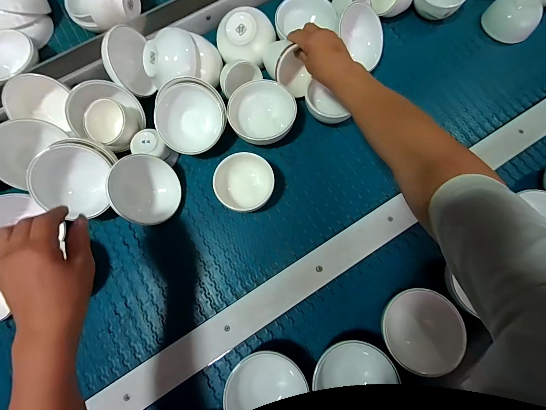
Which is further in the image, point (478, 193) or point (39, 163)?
point (39, 163)

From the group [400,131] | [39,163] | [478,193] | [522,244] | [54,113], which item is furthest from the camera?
[54,113]

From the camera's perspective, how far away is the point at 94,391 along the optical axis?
403mm

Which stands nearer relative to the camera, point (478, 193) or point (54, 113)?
point (478, 193)

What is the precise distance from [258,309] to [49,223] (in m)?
0.296

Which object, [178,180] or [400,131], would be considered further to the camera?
[178,180]

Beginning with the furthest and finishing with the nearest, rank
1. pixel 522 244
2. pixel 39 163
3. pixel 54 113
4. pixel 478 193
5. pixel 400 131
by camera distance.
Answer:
pixel 54 113 → pixel 39 163 → pixel 400 131 → pixel 478 193 → pixel 522 244

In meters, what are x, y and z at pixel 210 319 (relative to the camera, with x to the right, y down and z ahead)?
(-0.102, 0.185, 0.428)

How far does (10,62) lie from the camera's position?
0.532 metres

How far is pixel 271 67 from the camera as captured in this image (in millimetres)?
502

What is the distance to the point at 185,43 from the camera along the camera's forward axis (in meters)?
0.451

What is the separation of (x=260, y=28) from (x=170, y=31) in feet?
0.518

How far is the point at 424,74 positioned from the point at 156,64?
517 mm

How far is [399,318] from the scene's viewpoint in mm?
419

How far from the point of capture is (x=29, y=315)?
9.27 inches

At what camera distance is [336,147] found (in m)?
0.500

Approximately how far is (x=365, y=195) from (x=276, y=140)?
187mm

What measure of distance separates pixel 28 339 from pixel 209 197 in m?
0.294

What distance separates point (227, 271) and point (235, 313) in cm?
6.8

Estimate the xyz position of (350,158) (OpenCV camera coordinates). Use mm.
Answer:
(145, -88, 496)

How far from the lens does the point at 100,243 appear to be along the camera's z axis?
0.458 metres

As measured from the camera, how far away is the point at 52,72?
0.503 meters

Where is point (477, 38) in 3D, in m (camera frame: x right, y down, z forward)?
(0.434, -0.353, 0.561)
